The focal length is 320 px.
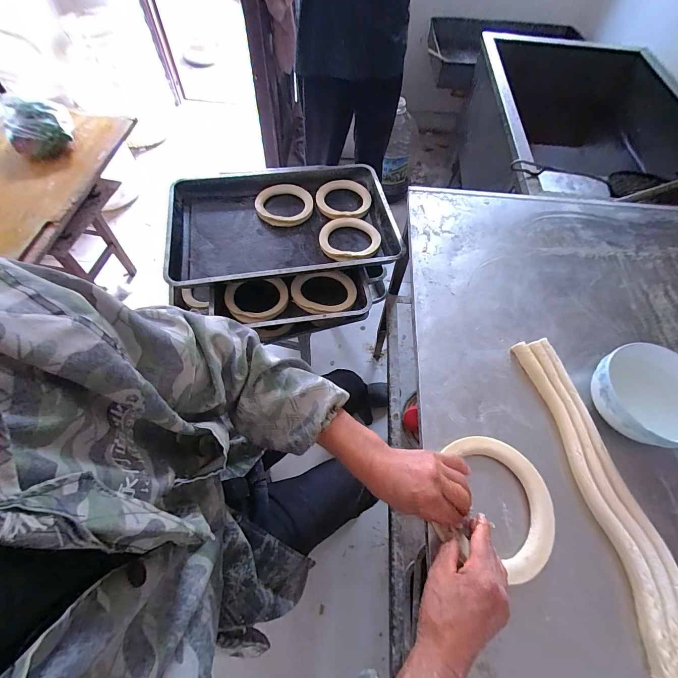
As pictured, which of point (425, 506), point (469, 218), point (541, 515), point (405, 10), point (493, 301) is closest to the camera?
point (425, 506)

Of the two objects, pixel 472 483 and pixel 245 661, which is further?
pixel 245 661

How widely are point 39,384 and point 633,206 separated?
1.205m

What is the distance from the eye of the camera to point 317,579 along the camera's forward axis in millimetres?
1063

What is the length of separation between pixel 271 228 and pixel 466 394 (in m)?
0.733

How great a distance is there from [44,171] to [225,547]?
157.4 cm

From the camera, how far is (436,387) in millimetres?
524

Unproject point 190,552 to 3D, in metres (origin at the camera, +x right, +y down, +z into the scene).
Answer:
(-0.167, 0.241, 0.365)

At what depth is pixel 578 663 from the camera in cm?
36.8

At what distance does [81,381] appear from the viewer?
225mm

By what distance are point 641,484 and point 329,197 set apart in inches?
40.44

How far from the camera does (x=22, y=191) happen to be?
47.69 inches

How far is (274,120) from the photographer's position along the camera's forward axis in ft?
6.777

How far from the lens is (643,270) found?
0.700 meters

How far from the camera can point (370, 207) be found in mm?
1022

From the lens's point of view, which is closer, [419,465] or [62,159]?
[419,465]

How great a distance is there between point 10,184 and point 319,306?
135.4cm

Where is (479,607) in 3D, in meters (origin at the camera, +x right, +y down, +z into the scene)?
(0.133, 0.254, 0.307)

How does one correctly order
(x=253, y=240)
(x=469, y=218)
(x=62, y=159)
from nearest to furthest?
(x=469, y=218), (x=253, y=240), (x=62, y=159)

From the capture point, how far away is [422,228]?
2.385ft

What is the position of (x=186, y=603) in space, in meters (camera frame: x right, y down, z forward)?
(-0.147, 0.254, 0.311)

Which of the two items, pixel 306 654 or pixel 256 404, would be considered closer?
pixel 256 404

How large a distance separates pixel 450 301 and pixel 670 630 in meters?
0.507
